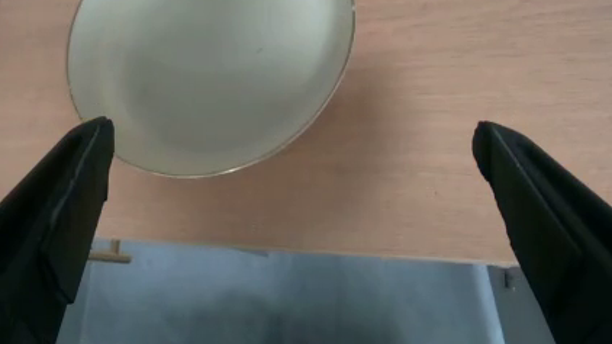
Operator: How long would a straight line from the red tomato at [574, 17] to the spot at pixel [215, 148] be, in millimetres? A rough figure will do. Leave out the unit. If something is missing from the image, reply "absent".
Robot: absent
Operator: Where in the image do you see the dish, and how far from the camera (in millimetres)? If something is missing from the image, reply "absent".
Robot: [213, 38], 253 millimeters
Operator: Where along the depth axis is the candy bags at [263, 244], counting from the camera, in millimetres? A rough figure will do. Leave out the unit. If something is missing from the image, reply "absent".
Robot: absent
